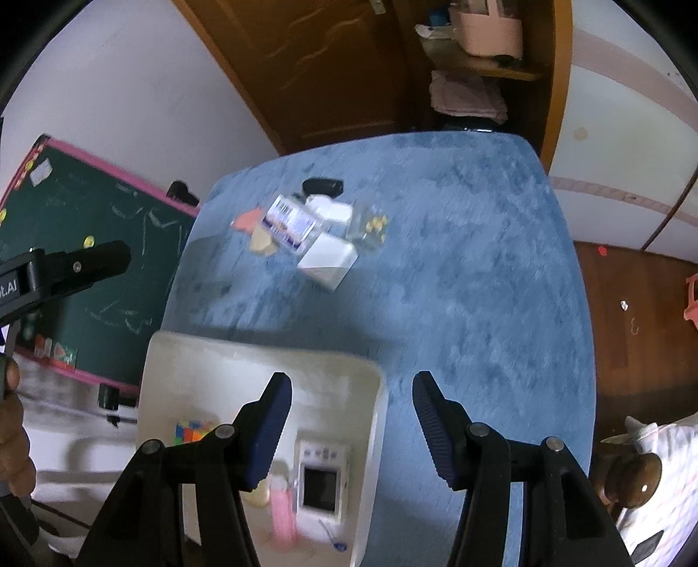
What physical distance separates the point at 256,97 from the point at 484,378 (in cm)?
150.2

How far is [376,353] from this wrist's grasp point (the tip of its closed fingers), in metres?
0.154

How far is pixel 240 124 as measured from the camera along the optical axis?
1.015m

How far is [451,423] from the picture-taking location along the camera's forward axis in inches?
3.04

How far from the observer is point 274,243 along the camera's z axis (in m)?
0.360

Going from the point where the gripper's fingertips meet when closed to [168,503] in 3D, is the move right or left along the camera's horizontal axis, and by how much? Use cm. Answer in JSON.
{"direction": "left", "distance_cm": 5.3}

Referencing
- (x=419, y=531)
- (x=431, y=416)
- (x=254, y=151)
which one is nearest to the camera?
(x=431, y=416)

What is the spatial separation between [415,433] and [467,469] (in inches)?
7.80

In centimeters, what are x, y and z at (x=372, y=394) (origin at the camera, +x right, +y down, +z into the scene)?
(2.0, 8.8, 26.5)

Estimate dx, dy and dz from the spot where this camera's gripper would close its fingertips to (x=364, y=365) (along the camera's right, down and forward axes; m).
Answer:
(0.008, 0.008, 0.081)

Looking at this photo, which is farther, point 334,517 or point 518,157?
point 518,157

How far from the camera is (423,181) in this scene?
342 millimetres

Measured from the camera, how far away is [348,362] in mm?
210

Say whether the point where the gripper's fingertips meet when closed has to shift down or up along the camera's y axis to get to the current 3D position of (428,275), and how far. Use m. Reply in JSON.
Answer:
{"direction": "up", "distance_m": 0.073}

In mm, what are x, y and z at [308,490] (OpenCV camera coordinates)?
(-45, 182, 224)

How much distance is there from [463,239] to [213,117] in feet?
3.958

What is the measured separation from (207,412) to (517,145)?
0.624 metres

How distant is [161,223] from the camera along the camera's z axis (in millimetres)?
528

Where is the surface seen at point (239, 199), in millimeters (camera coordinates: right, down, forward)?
(-218, -208, 453)

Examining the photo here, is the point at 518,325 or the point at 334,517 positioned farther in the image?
the point at 518,325

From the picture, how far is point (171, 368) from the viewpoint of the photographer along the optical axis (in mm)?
311

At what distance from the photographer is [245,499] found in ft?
0.795

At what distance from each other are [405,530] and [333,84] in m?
1.465

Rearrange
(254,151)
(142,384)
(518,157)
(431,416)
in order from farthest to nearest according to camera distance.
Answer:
(254,151), (518,157), (142,384), (431,416)

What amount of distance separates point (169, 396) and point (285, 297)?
225 millimetres

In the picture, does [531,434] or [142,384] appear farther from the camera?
[142,384]

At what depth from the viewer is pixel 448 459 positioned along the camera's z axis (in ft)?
0.220
